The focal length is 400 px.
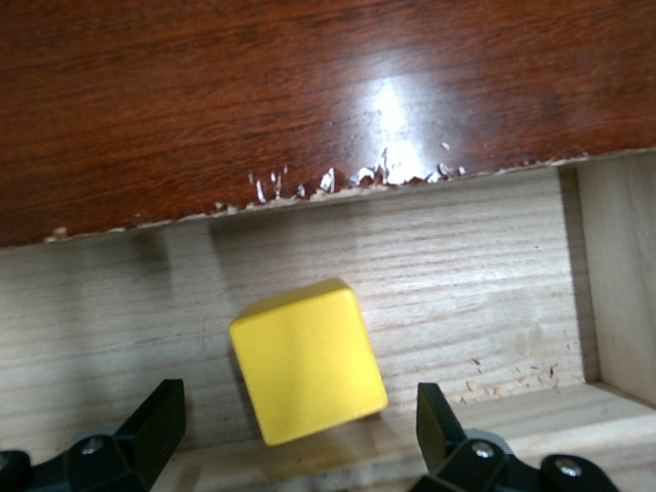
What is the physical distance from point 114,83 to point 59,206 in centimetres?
3.7

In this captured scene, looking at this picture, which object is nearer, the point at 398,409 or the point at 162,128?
the point at 162,128

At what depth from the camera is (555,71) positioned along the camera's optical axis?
11.6 centimetres

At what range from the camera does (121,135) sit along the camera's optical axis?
10.9 centimetres

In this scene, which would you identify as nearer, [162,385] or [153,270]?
[162,385]

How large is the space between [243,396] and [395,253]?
0.104 meters

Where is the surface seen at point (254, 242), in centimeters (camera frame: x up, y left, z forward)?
(0.3, 3.8, 19.7)

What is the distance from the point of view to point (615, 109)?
11.6 cm

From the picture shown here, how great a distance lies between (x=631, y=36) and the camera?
0.385 feet

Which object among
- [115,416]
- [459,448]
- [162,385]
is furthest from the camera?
[115,416]

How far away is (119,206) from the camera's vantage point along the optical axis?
109mm

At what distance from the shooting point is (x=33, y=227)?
107 millimetres

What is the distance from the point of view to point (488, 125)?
0.114 meters

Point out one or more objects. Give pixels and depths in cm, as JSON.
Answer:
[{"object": "yellow block", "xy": [308, 359], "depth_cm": 14.9}]

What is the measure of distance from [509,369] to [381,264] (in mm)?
87

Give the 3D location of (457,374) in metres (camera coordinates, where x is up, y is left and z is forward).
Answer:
(-0.065, -0.065, 0.203)

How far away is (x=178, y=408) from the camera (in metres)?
0.145

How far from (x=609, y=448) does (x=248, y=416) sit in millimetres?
161
